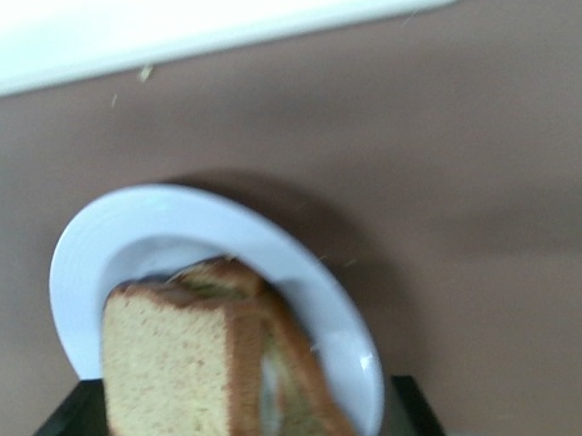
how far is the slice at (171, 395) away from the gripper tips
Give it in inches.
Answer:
4.4 in
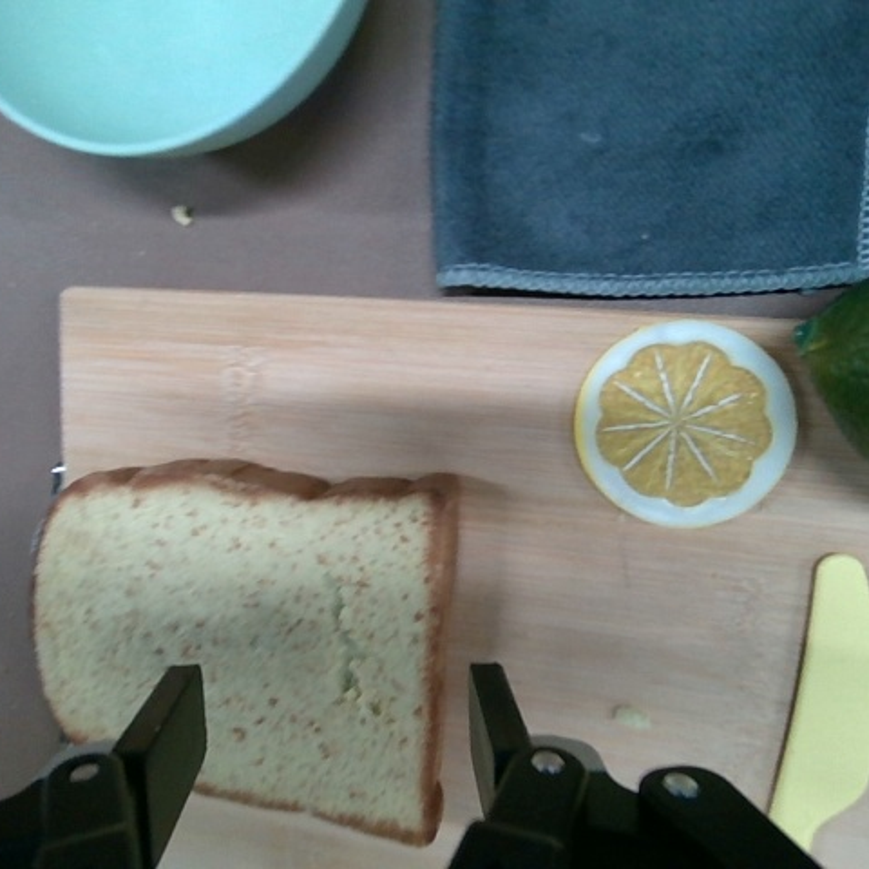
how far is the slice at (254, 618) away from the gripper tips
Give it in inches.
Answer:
2.5 in
